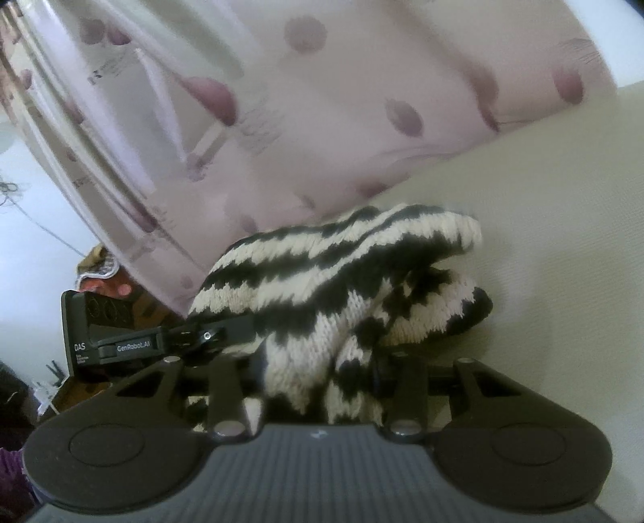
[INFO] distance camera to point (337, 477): 45 millimetres
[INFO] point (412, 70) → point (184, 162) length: 621 millimetres
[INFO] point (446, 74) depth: 372 millimetres
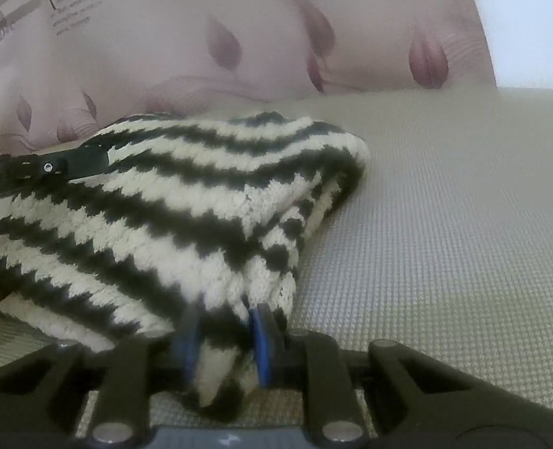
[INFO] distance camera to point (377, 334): 179 millimetres
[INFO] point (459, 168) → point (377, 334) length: 189 millimetres
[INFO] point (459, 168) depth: 301 millimetres
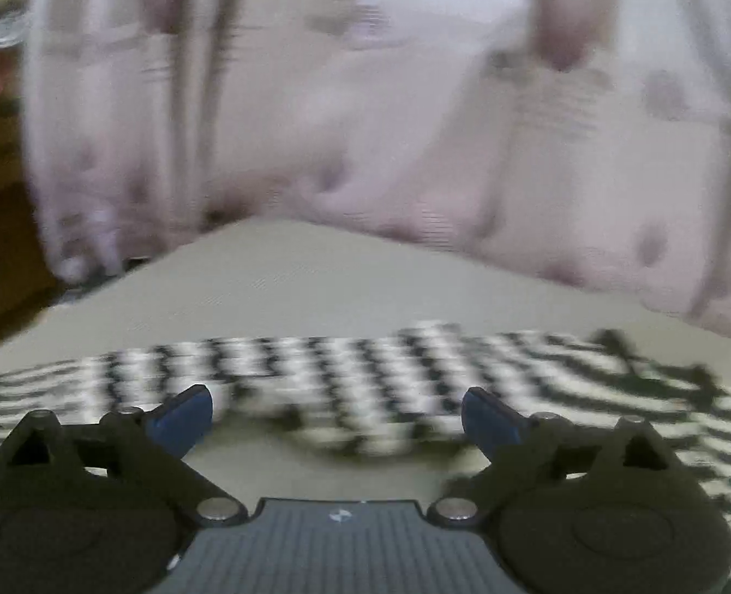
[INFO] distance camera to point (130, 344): 308 millimetres
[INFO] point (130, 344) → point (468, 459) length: 288 millimetres
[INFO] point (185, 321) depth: 356 millimetres
